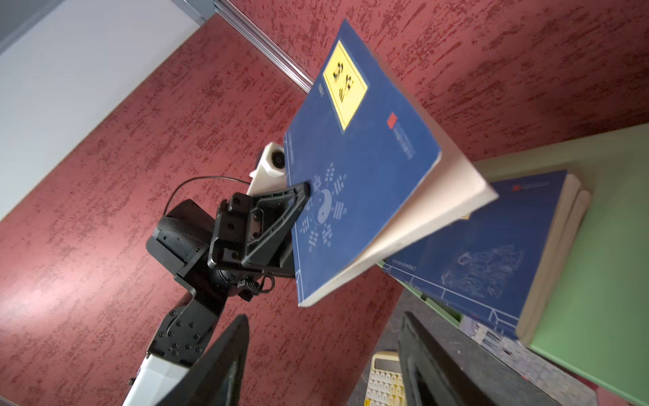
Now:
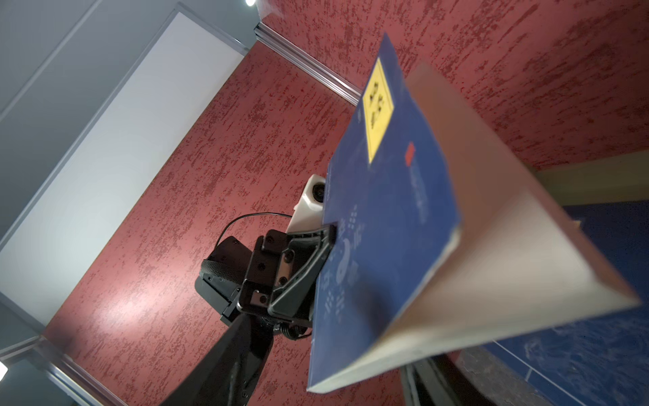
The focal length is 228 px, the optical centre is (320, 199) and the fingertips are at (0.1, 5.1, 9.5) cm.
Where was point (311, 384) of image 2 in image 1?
[302, 299]
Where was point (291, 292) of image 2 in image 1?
[268, 242]
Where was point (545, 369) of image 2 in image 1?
[453, 287]
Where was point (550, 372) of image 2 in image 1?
[456, 288]
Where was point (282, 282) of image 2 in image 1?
[256, 236]
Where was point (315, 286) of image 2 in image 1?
[291, 234]
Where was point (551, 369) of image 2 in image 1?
[457, 286]
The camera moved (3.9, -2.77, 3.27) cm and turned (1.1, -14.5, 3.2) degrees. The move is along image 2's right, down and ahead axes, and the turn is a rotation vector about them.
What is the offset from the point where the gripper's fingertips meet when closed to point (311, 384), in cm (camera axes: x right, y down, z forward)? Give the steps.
Match in image 1: (302, 299)
Lens distortion: small
Corrected for the turn = (302, 299) rotated by (-1.1, 14.5, -3.2) degrees = (366, 305)
Disparity in y = 305 − 384 = -79 px
Pixels from centre = 305 − 199 = 106 px
Depth = (focal length × move down − pixels from centre × move ahead) / disparity = (228 × (-2.77) − 106 × 3.27) / (-79) = (-631.56 − 346.62) / (-79) = -978.18 / (-79) = 12.4 cm
Right of the camera ≈ -0.5 cm
Down from the camera ≈ 9.4 cm
From the fingertips = (right, down, depth) − fingertips = (-0.5, 9.4, 12.4) − (0.1, 5.1, 9.5) = (-0.6, 4.3, 2.9) cm
Is that point where the fingertips would close? no
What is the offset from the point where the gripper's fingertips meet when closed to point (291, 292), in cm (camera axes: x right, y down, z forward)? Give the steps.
Match in image 1: (268, 242)
Lens distortion: small
Corrected for the turn = (268, 242) rotated by (-1.1, 14.5, -3.2) degrees = (329, 247)
Disparity in y = 247 − 292 = -45 px
Pixels from centre = 247 − 199 = 48 px
Depth = (focal length × move down − pixels from centre × move ahead) / disparity = (228 × (-2.77) − 48 × 3.27) / (-45) = (-631.56 − 156.96) / (-45) = -788.52 / (-45) = 17.5 cm
Right of the camera ≈ -2.2 cm
Down from the camera ≈ 6.7 cm
From the fingertips = (right, down, depth) − fingertips = (-2.2, 6.7, 17.5) − (0.1, 5.1, 9.5) = (-2.3, 1.6, 8.0) cm
Is that point where the fingertips would close? no
